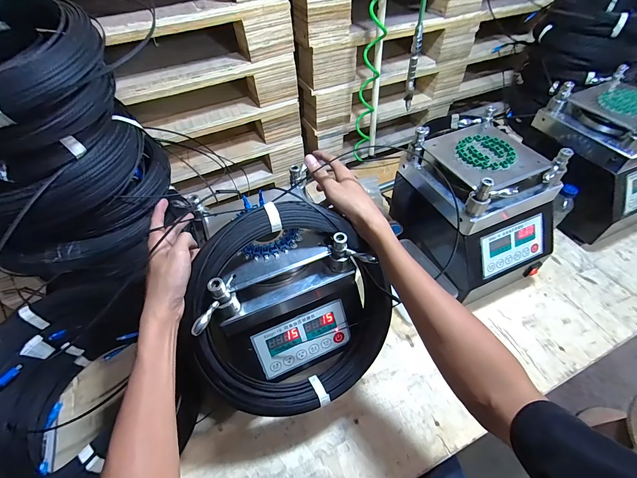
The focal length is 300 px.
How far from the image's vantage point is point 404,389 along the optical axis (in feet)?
1.848

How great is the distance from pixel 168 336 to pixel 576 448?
0.402m

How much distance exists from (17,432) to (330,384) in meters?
0.500

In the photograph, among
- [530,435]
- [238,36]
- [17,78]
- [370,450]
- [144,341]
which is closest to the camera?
[530,435]

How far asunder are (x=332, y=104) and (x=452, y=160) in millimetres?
496

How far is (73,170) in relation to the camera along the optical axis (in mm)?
472

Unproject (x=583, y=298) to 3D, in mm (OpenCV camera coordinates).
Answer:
(593, 132, 666)

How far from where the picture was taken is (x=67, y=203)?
48.3 cm

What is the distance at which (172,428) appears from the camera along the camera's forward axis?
1.028ft

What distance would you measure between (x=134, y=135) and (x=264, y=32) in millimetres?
409

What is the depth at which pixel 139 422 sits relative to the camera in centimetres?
29.0

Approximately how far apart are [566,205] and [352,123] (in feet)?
2.036

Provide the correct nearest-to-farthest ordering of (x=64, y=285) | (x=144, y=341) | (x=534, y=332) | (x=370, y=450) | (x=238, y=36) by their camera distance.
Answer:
(x=144, y=341) → (x=370, y=450) → (x=64, y=285) → (x=534, y=332) → (x=238, y=36)

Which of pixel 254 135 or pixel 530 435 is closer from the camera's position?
pixel 530 435

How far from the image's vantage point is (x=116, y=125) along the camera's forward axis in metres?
0.536

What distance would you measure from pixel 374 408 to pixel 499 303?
363 millimetres

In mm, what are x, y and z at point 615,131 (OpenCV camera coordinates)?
(618, -223, 620)

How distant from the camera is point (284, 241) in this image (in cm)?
44.8

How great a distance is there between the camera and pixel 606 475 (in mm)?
220

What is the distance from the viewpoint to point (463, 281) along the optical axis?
59.3cm

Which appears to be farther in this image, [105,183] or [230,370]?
[105,183]

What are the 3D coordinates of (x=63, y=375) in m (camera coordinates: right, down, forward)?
(-0.494, 0.263, 0.577)

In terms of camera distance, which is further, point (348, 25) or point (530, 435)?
point (348, 25)
